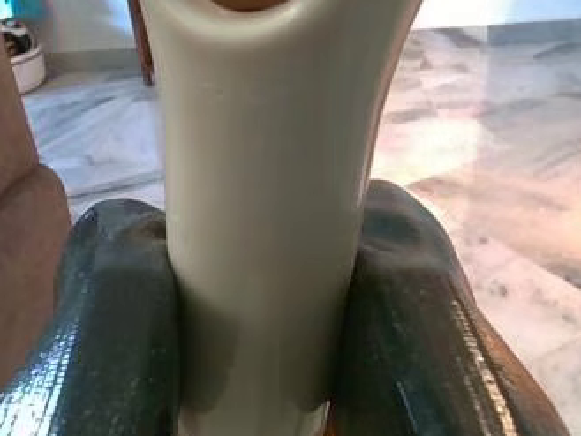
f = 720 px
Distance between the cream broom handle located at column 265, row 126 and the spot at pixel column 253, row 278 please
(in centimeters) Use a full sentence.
Between the cream broom handle located at column 265, row 126 and the spot at pixel column 253, row 278, the distance is 1.7 centimeters.
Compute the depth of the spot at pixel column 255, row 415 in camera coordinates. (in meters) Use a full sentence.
From where the picture was taken, the spot at pixel column 255, row 415 is about 0.087 meters away.
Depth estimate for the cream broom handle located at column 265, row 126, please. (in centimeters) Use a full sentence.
Relative to the camera, the cream broom handle located at column 265, row 126 sits at a depth of 6.3 centimeters.
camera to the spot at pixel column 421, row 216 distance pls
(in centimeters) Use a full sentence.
From the lens, the spot at pixel column 421, row 216 is about 9.0 centimeters away.
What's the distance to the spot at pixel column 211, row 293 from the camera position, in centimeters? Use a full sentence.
The spot at pixel column 211, row 293 has a depth from the camera of 7.6 centimeters.
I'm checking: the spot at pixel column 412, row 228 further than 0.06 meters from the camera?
Yes
